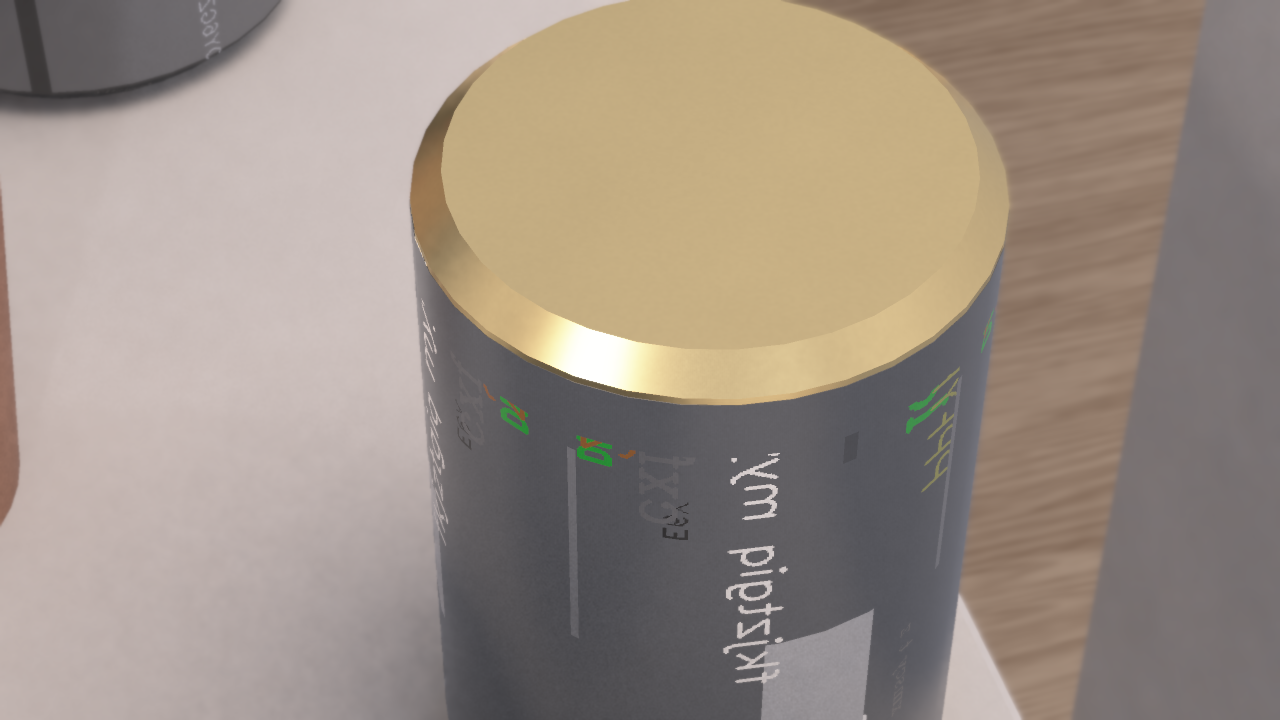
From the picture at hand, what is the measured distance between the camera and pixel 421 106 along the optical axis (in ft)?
1.70

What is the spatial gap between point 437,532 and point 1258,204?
55.4 centimetres

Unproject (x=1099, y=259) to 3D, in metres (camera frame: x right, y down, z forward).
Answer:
(0.304, -0.066, 1.845)

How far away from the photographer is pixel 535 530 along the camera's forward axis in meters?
0.34

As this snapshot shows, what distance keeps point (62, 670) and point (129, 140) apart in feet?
0.40

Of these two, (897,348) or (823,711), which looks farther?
(823,711)

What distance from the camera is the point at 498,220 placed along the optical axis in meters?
0.33

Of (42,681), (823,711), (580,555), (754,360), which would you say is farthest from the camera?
(42,681)

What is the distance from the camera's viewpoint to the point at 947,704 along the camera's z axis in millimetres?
421

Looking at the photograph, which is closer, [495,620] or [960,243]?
[960,243]

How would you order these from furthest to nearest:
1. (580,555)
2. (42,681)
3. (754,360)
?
1. (42,681)
2. (580,555)
3. (754,360)

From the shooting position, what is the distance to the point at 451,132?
0.34 m

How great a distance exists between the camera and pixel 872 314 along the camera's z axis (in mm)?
323

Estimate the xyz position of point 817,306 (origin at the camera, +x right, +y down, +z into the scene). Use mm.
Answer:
(21, -6, 324)

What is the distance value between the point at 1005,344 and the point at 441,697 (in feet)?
4.57

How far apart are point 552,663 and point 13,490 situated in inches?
4.93

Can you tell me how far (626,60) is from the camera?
35.5 cm

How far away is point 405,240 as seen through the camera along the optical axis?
19.40 inches

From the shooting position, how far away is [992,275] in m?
0.34

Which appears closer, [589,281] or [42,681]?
[589,281]

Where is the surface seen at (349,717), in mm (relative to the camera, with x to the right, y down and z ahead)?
(-44, 54, 419)

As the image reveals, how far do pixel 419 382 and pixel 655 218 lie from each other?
0.462 feet

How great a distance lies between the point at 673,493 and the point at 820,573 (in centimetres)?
2.6
